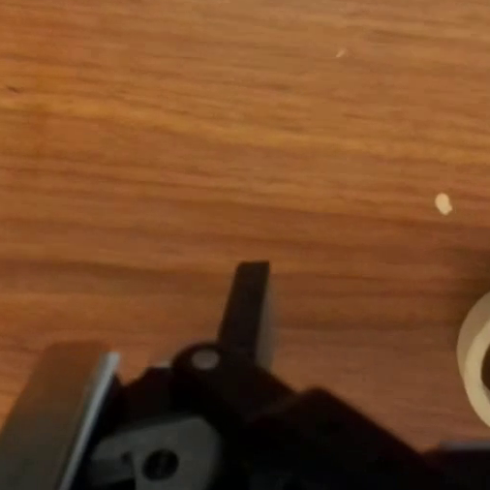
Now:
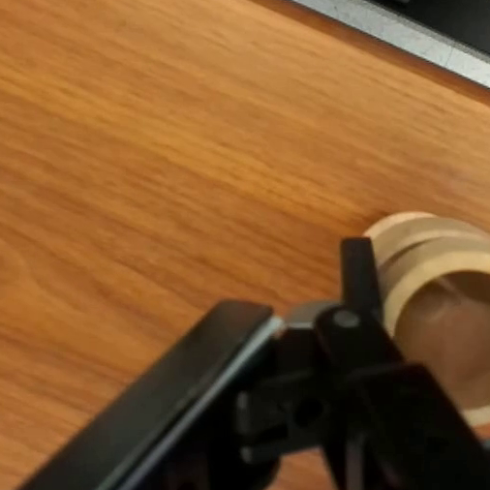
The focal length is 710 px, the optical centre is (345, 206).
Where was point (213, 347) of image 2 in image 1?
on the gripper
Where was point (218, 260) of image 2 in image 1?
out of view
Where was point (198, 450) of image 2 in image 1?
on the gripper
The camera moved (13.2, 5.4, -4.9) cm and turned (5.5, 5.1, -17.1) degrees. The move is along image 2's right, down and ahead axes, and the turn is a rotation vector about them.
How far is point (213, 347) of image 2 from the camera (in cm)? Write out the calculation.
Match in image 1: it moves with the camera, so can't triangulate
Depth ≈ 11.5 cm
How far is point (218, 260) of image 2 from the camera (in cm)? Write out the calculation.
Match in image 1: out of view, so can't triangulate
Depth ≈ 24.4 cm
